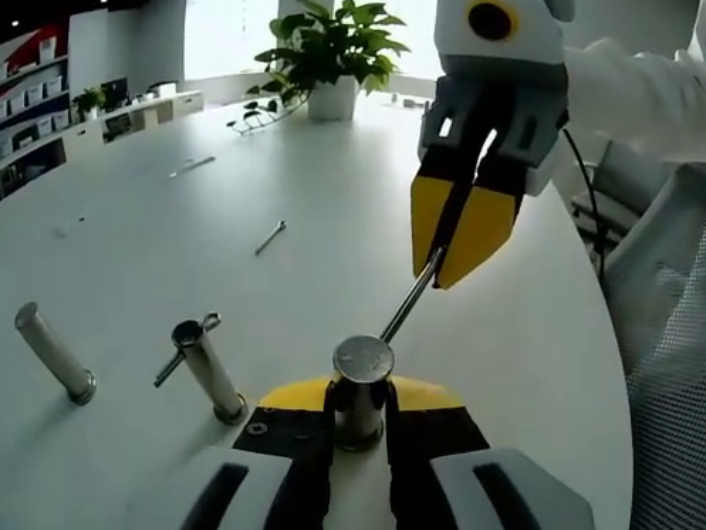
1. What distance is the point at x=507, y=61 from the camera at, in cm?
It's 11.7 centimetres away.
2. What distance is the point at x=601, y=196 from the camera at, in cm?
It's 132.7 centimetres away.
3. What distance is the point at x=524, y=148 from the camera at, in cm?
It's 12.1 centimetres away.
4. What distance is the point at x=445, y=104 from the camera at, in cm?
It's 14.8 centimetres away.
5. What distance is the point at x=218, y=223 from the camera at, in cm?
It's 28.0 centimetres away.
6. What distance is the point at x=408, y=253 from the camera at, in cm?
It's 25.7 centimetres away.
